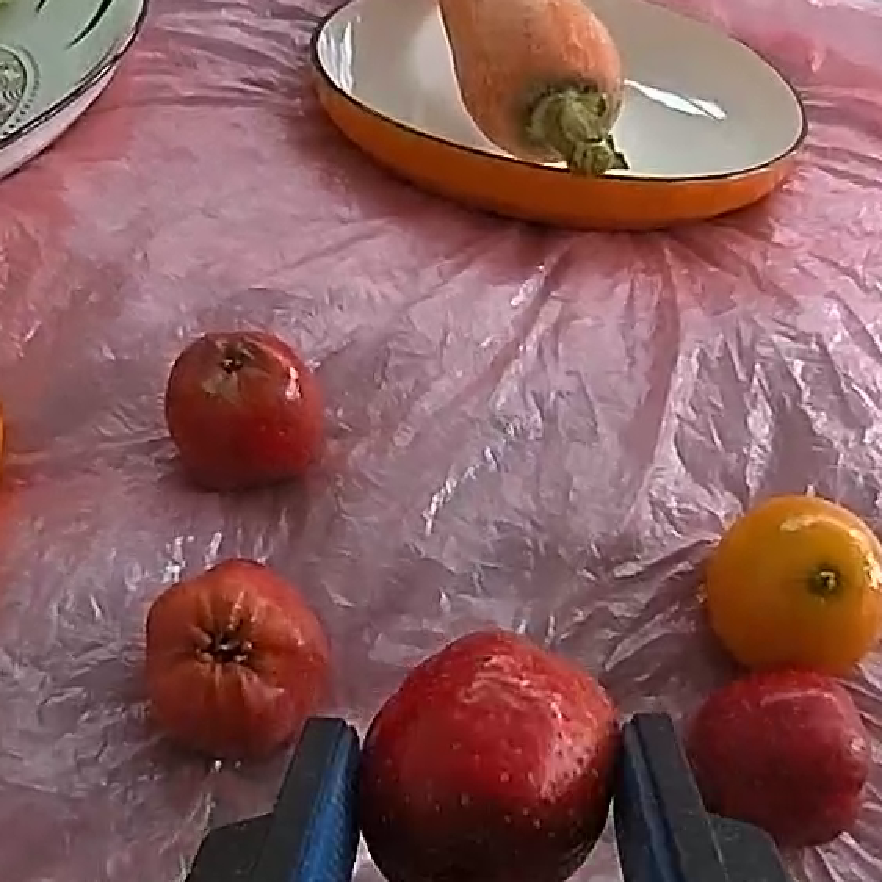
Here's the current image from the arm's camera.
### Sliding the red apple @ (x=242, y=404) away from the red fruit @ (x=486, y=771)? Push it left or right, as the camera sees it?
left

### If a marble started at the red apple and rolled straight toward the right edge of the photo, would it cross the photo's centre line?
yes

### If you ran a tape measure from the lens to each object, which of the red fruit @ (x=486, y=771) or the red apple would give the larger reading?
the red apple

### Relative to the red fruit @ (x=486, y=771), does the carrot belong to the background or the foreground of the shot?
the background

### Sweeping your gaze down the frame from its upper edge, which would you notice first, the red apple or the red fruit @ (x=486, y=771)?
the red apple

